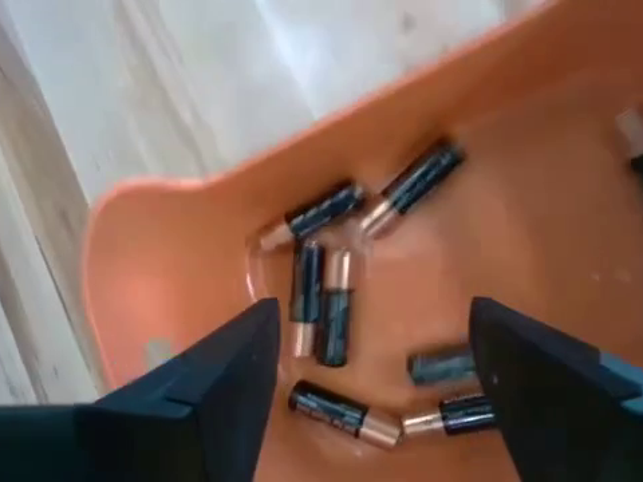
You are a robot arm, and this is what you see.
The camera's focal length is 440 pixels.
Find the distance between pixel (188, 159) and the camera. Use cm. No need to be exact. Digits only.
22
Find the distance between pixel (632, 398) and the camera. Use cm. No need to be exact. Digits only.
6
Find the distance between pixel (169, 287) and the camera. Use cm. No need to be exact. Digits only.
16
Find the distance between pixel (548, 335) and the camera. Use cm. No need to be exact. Digits only.
8
Find the distance between pixel (94, 90) and the camera. Use cm. No need to be exact. Digits only.
24
